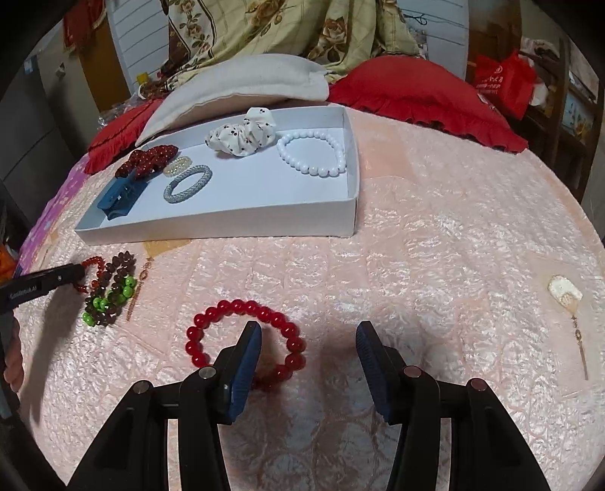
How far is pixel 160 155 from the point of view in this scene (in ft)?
0.864

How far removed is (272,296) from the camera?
0.474 ft

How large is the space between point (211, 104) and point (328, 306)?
40.9cm

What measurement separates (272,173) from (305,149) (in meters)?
0.058

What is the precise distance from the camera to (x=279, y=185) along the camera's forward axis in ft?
0.673

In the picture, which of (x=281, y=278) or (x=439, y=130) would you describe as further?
(x=439, y=130)

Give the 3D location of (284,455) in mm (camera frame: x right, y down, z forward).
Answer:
(-10, 95, 90)

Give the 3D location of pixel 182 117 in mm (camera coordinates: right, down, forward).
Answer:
(-238, -295, 338)

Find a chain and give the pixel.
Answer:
(566, 295)

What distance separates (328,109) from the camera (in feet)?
0.839

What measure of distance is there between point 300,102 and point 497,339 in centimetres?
43.4

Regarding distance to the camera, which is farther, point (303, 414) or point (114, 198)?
point (114, 198)

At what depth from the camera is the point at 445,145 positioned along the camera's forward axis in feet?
0.790

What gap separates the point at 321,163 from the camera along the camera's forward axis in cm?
22.1

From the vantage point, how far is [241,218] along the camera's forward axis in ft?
0.513

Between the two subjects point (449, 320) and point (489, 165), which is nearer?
point (449, 320)

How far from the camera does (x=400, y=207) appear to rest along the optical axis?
176mm

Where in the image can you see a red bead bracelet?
[290, 331]

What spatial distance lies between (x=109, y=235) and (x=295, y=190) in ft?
0.671
